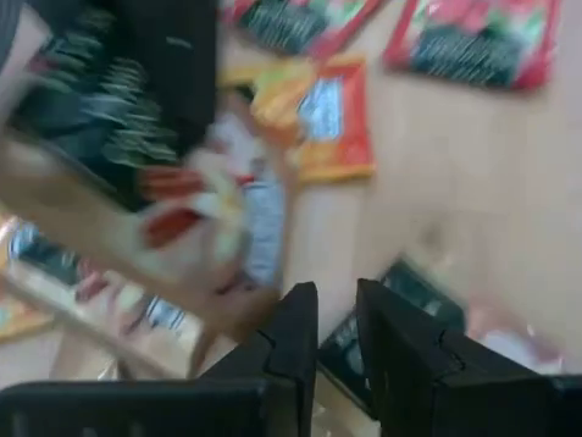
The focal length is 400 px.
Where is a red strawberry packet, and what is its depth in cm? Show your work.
Location: (478, 40)
Opposite edges: (388, 43), (555, 43)
Size in pixels = 555 − 388 = 167 px
Actual size ≈ 6.8 cm
Distance = focal length × actual size ÷ size in pixels = 400 × 6.8 ÷ 167 = 16.3 cm
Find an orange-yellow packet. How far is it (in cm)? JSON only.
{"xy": [308, 93], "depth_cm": 16.5}
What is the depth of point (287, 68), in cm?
17.4
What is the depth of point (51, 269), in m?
0.138
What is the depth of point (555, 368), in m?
0.110
